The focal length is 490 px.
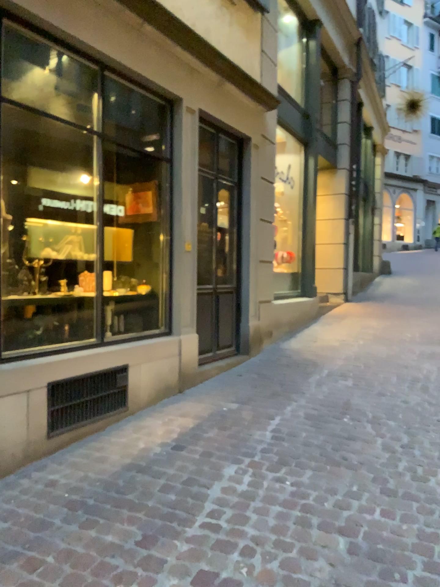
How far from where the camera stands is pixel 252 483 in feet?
8.52

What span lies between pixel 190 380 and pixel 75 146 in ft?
7.13

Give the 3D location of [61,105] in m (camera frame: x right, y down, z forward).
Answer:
(-1.05, -1.21, 3.28)

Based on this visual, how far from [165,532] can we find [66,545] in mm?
418

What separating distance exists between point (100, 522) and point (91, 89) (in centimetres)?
276

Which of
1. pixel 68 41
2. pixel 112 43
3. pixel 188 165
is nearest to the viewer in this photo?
pixel 68 41

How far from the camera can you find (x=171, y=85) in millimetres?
4035

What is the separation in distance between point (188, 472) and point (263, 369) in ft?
7.21

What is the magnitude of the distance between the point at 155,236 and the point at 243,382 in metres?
1.52

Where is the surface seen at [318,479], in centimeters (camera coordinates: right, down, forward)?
(53, 103, 264)

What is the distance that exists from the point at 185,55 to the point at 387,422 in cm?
330

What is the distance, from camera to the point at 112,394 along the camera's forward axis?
3.48 m

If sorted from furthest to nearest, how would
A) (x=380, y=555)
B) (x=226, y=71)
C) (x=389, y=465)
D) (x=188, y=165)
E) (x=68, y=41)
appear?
(x=226, y=71), (x=188, y=165), (x=68, y=41), (x=389, y=465), (x=380, y=555)

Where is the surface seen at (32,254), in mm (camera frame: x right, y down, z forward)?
(-1288, -224, 3395)

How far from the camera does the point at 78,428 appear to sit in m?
3.21

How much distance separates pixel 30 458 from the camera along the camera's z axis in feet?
9.36

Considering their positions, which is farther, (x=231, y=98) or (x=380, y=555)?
(x=231, y=98)

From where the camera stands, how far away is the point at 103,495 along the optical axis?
2479 millimetres

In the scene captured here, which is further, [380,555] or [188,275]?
[188,275]

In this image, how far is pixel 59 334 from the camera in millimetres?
3434

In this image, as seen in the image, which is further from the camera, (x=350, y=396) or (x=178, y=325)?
(x=178, y=325)

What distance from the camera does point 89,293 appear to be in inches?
138

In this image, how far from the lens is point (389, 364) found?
4.86 metres
